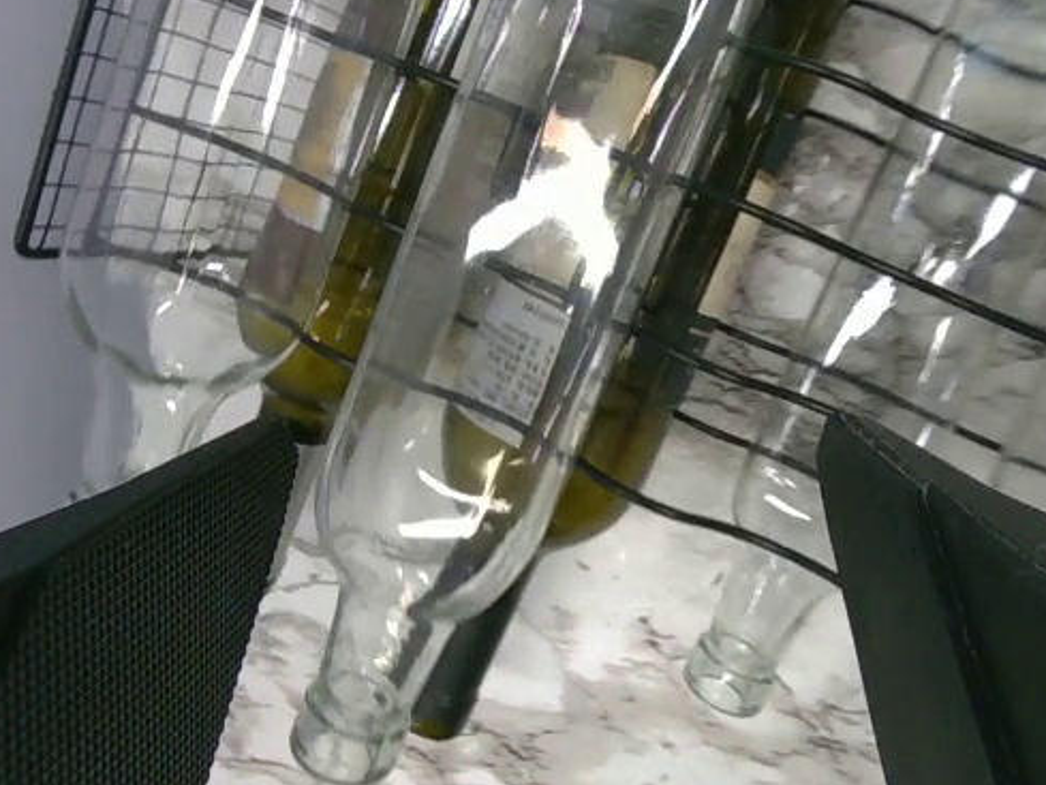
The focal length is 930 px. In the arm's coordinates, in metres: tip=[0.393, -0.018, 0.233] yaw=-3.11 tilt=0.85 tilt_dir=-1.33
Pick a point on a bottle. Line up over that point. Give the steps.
Bottle: pixel (713, 232)
Where the gripper would land: (685, 356)
Offset right in the picture: about 0.009 m
Offset up in the picture: about 0.040 m
Picture right, in the arm's axes = (cos(yaw), sin(yaw)) = (cos(-3.11), sin(-3.11)) = (-1.000, -0.032)
Picture up, in the arm's axes = (-sin(yaw), cos(yaw)) = (0.032, -1.000)
Move = offset right * picture right + offset up * picture up = 0.009 * (-1.000, -0.032) + 0.040 * (0.032, -1.000) = (-0.008, -0.040) m
Target = tip + move = (0.393, -0.018) + (-0.008, -0.040) = (0.385, -0.058) m
Length of the move = sqrt((-0.008)^2 + (-0.040)^2) = 0.041 m
Lined up already (within 0.02 m)? 0.041 >= 0.02, so no
